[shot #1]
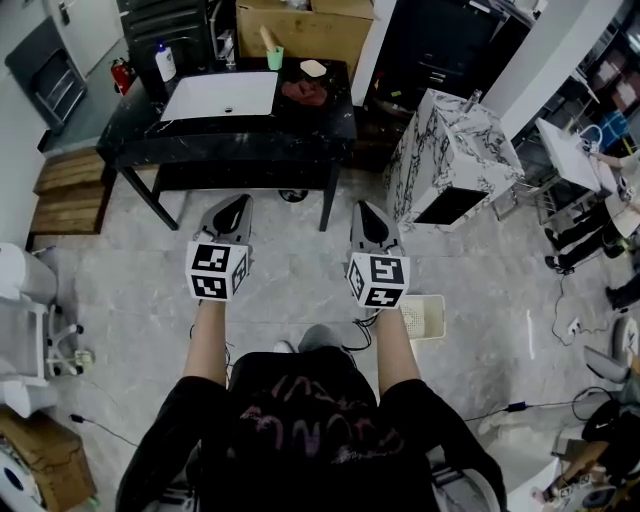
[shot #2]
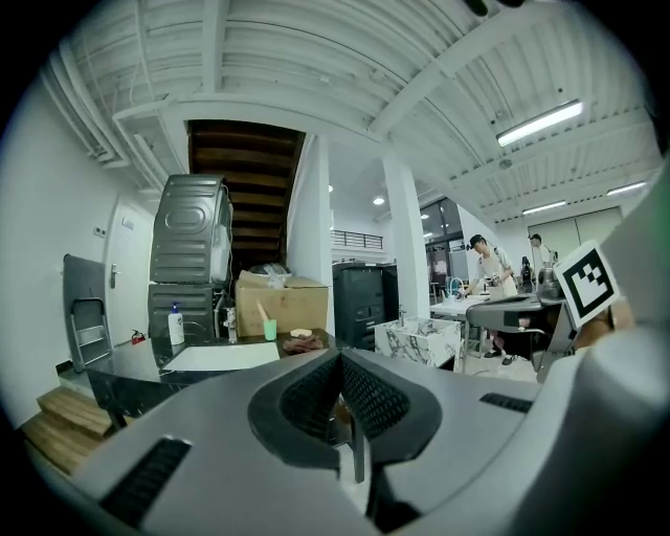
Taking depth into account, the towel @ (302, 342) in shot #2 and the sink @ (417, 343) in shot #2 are 2.1 feet apart.
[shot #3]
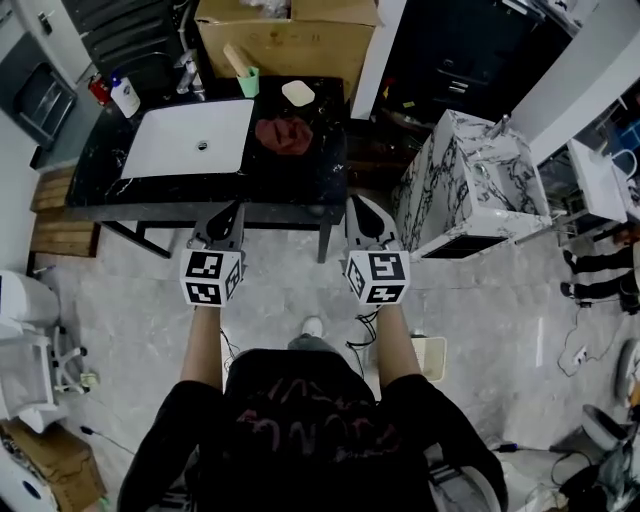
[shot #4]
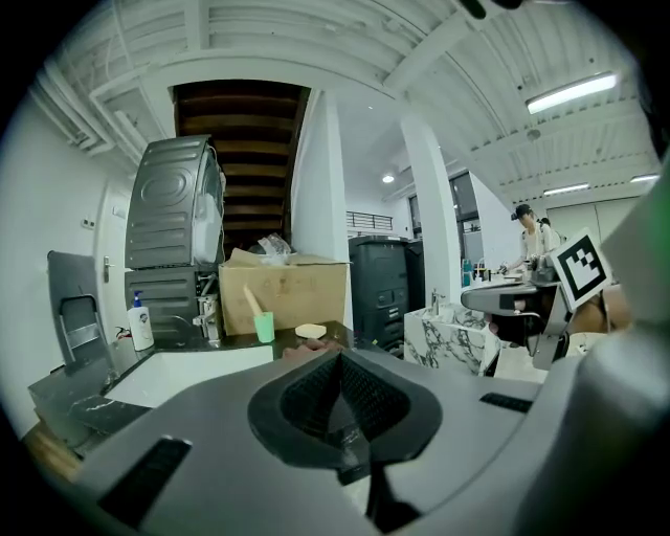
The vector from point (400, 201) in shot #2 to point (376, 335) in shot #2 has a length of 4.5 feet.
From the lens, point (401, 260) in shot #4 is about 4.3 feet away.
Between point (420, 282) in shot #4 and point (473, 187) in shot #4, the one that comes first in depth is point (420, 282) in shot #4.
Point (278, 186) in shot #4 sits 6.3 feet from the camera.
